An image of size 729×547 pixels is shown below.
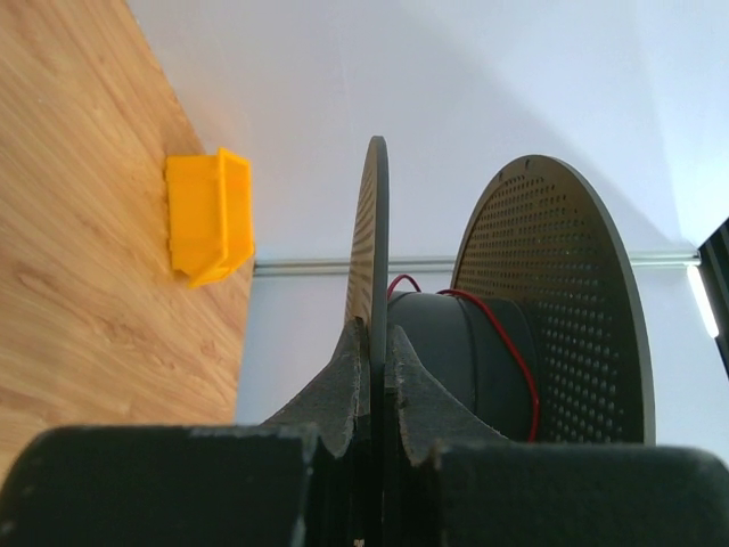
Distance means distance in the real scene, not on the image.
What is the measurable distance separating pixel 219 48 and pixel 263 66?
0.057m

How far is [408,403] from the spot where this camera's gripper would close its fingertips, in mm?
61

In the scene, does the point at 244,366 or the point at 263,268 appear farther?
the point at 263,268

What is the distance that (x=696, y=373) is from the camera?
3.068 feet

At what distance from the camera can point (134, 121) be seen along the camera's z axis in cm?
57.4

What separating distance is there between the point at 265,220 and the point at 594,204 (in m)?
0.860

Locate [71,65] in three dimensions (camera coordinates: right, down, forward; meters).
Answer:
(-0.272, -0.193, 0.464)

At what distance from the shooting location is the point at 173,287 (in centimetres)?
66.5

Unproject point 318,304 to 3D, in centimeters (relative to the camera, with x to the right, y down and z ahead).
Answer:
(-9.8, 6.7, 106.0)

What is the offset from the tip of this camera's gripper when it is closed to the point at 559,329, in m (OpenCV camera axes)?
(0.058, -0.001, 0.005)

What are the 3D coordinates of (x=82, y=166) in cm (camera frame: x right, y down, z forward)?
(-26.9, -10.2, 47.8)

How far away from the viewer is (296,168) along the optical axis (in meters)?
0.823

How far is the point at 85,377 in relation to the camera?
1.558 feet

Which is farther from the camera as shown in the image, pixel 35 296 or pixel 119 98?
pixel 119 98

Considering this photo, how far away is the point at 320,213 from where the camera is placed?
3.071ft

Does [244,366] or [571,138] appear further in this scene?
[244,366]

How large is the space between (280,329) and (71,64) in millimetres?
661

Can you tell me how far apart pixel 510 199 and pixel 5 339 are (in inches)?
15.22

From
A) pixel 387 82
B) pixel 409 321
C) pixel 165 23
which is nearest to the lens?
pixel 409 321

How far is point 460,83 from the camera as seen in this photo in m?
0.664

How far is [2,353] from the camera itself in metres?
0.378

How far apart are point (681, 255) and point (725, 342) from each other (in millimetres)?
2121

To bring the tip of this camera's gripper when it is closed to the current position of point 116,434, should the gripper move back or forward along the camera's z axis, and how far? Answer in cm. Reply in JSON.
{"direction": "back", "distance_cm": 11.4}

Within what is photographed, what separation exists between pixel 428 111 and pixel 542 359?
0.605m

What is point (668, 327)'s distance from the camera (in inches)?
38.60

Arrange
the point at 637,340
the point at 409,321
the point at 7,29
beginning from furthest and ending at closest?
the point at 7,29
the point at 409,321
the point at 637,340

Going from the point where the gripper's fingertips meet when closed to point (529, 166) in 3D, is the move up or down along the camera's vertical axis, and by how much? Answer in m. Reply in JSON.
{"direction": "up", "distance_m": 0.060}
